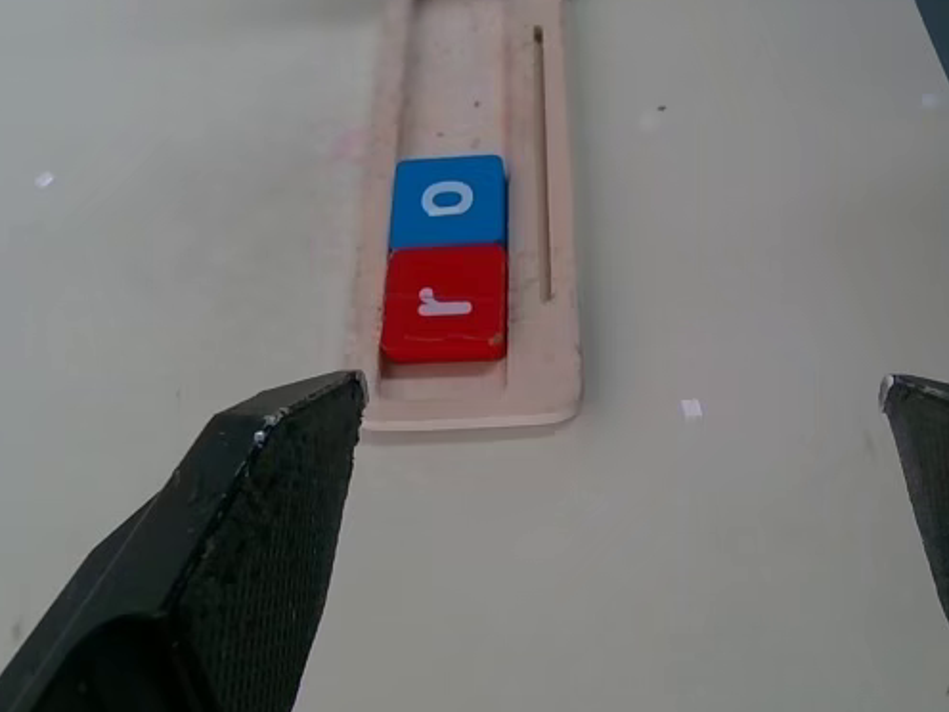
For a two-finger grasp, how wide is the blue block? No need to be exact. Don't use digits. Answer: Three centimetres
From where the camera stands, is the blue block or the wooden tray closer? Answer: The blue block
